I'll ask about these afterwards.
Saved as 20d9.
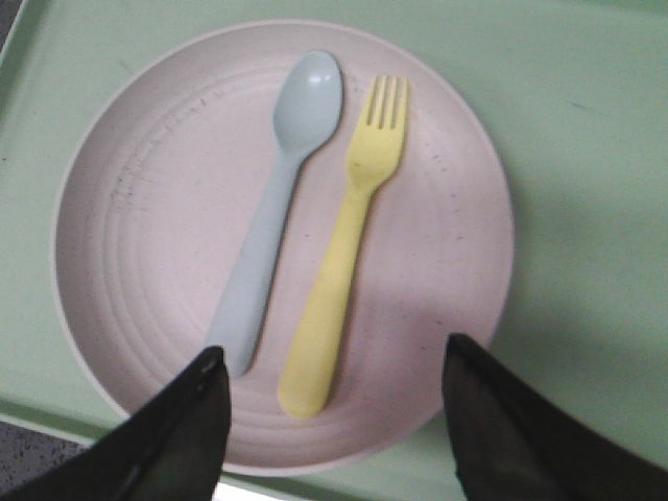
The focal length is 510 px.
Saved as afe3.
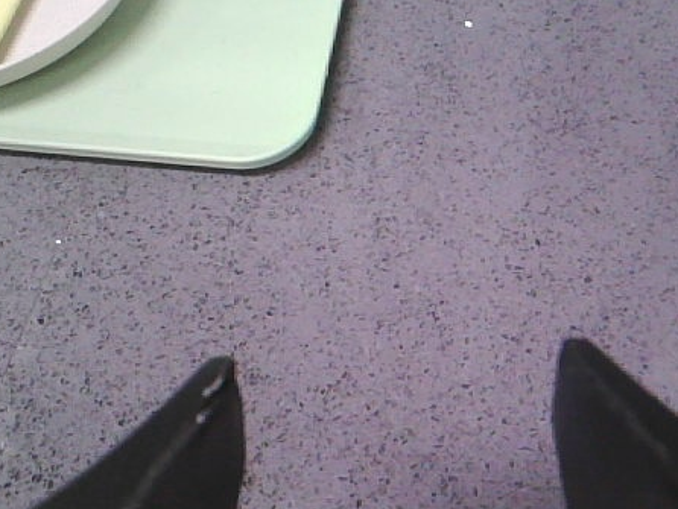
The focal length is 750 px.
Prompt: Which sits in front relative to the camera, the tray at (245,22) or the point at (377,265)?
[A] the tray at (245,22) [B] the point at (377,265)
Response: [B]

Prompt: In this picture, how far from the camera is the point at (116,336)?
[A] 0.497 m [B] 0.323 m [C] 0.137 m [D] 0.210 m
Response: [B]

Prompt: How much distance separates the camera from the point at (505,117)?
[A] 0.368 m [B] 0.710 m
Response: [A]

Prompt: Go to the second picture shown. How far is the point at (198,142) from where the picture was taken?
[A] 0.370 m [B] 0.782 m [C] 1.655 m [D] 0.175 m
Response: [A]

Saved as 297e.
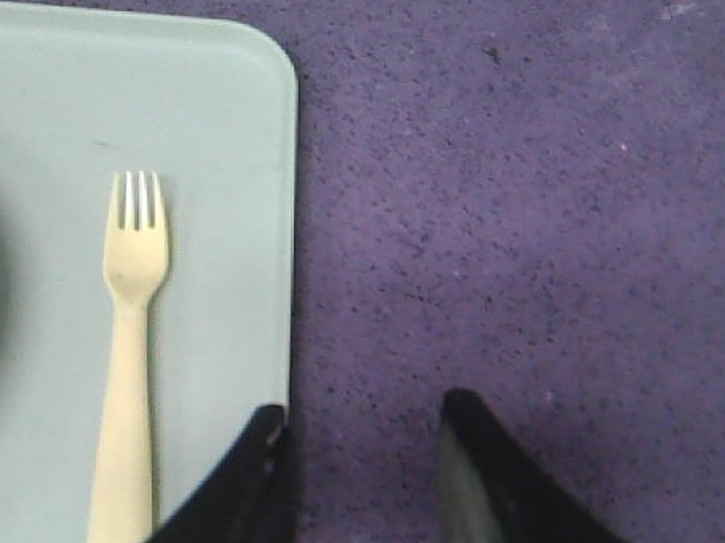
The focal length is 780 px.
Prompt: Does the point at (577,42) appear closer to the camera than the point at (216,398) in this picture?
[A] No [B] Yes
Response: [A]

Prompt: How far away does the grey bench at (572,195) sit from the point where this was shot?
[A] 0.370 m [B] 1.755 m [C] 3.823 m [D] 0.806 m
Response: [A]

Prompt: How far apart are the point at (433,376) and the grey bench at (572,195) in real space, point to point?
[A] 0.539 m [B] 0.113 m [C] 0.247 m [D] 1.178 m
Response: [B]

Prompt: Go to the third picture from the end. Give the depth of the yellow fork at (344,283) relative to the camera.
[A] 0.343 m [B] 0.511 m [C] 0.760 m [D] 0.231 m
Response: [D]

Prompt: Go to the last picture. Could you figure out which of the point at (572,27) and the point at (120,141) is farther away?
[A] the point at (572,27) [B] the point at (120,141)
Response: [A]

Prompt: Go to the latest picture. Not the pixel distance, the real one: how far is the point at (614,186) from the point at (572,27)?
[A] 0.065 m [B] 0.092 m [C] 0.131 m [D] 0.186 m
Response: [B]

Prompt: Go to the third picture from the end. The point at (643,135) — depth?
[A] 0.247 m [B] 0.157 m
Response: [A]

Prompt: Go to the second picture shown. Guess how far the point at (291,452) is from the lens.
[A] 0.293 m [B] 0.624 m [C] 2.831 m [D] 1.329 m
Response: [A]

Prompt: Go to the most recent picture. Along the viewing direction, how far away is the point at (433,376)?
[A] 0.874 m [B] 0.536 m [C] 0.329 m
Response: [C]

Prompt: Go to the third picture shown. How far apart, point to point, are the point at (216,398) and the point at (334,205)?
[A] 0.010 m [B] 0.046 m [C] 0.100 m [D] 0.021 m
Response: [C]

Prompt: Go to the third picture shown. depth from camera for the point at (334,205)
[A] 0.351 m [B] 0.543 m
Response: [A]

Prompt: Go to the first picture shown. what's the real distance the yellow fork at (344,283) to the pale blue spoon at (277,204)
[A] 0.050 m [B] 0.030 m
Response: [A]

